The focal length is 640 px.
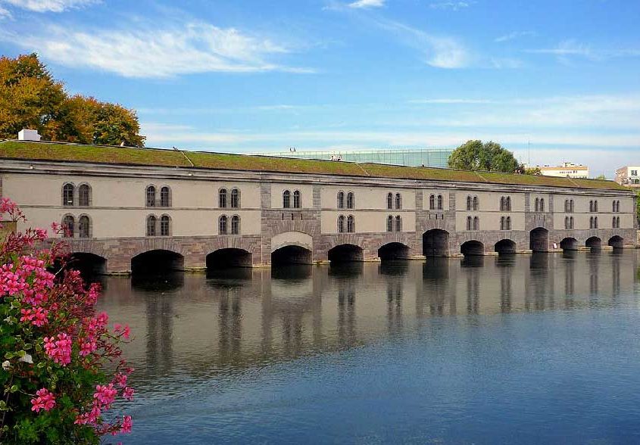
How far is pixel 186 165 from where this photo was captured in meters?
49.2

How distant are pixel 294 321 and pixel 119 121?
49298 mm

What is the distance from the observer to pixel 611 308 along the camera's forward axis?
33.3 meters

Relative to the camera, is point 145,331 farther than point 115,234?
No

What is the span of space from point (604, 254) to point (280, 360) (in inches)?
2531

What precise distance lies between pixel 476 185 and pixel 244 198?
95.1 ft

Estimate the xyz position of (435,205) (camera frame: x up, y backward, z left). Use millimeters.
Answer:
(1733, -65438, -11786)

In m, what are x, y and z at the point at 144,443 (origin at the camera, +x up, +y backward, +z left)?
(-4.96, -14.41, 3.93)

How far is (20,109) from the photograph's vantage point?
2275 inches

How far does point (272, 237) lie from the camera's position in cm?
5319

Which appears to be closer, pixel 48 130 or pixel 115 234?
pixel 115 234

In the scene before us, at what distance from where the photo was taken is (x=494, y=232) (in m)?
71.6

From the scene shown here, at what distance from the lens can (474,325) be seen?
28.1m

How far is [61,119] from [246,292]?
35.1m

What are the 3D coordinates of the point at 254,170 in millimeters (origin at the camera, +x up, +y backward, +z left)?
(4203, -52125, 5277)

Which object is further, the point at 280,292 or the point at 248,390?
the point at 280,292

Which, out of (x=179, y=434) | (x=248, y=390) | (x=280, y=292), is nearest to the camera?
(x=179, y=434)

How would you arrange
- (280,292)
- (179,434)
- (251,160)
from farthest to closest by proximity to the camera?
1. (251,160)
2. (280,292)
3. (179,434)

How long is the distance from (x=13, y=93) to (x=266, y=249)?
27.7 meters

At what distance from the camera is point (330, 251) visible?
6494 cm

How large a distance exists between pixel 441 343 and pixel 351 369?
5.30 metres

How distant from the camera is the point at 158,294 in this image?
122 feet

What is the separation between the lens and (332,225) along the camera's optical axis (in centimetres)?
5712
